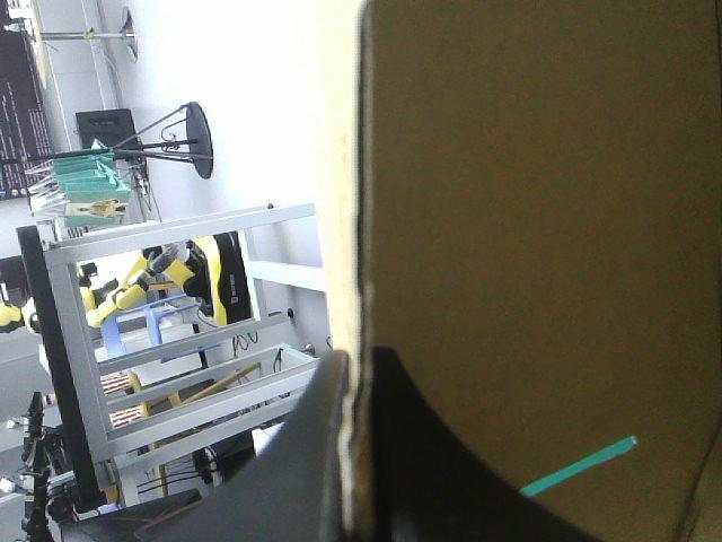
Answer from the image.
Depth-wise, of the surface at column 240, row 238 and the surface at column 104, row 247, the nearer is the surface at column 104, row 247.
Along the depth axis, the surface at column 89, row 183 lies beyond the surface at column 168, row 427 by 1.62m.
The surface at column 89, row 183 and the surface at column 240, row 238 sit about 0.95m from each other.
Of the two, the surface at column 408, row 430 and the surface at column 50, row 138, the one nearest the camera is the surface at column 408, row 430.
The 3D distance between the surface at column 104, row 247 and the surface at column 408, row 430 comes to 1.80m.
From the lens, the surface at column 260, row 521 is about 0.06m away.
